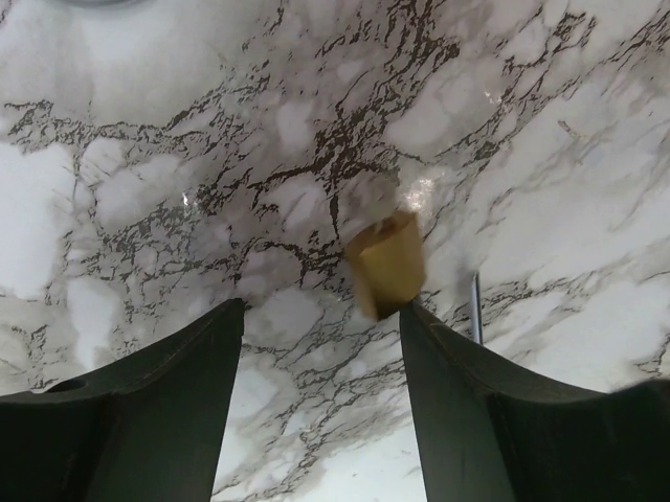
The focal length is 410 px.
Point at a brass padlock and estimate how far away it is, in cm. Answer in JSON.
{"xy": [384, 255], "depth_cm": 13.6}
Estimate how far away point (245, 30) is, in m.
0.116
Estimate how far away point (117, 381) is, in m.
0.078
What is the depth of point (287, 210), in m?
0.139
